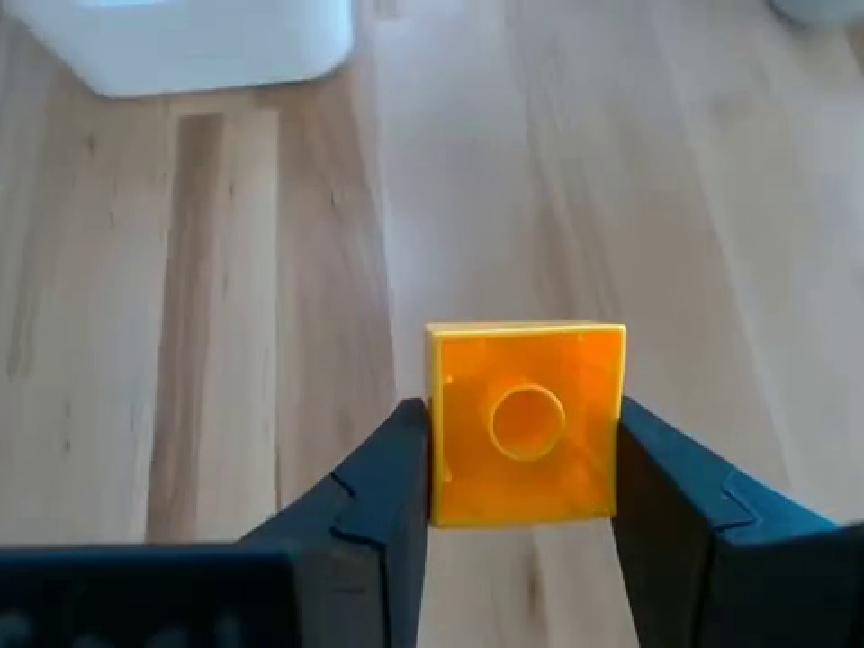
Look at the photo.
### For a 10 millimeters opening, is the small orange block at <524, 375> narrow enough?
nope

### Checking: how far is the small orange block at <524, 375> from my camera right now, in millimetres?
about 94 millimeters

